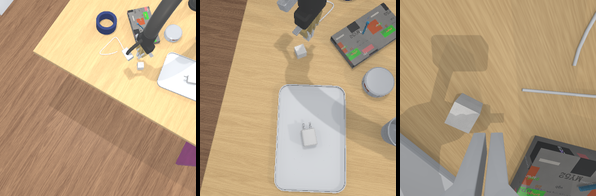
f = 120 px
Which sits in front relative to the camera, the cube at (464, 113) or the box at (569, 171)?
a. the box
b. the cube
Answer: b.
Compute the depth of the surface at (433, 187) in camera coordinates.
a. 0.20 metres
b. 0.35 metres
Answer: a.
Between the surface at (584, 152) and the surface at (594, 67), which is at greater depth?
a. the surface at (594, 67)
b. the surface at (584, 152)
Answer: b.
camera to the surface at (538, 32) distance pls
a. 0.12 metres
b. 0.02 metres
c. 0.07 metres
d. 0.04 metres
Answer: a.
So how far away from us is the surface at (562, 174) in this picture?
a. 0.16 metres
b. 0.24 metres
c. 0.07 metres
d. 0.11 metres
Answer: a.
Can you tell if the surface at (409, 141) is more than 0.07 metres away from the camera?
a. Yes
b. No
Answer: a.
The surface at (559, 163) — depth?
a. 0.31 metres
b. 0.15 metres
c. 0.60 metres
d. 0.08 metres
Answer: b.
Give the 3D distance separating the cube at (464, 113) and the surface at (594, 67).
a. 0.29 metres
b. 0.52 metres
c. 0.96 metres
d. 0.16 metres
Answer: d.
